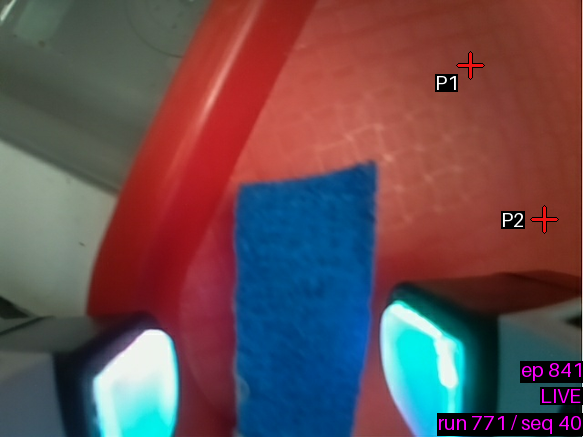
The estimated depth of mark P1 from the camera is 4.0 inches.
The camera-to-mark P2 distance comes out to 4.1 inches.
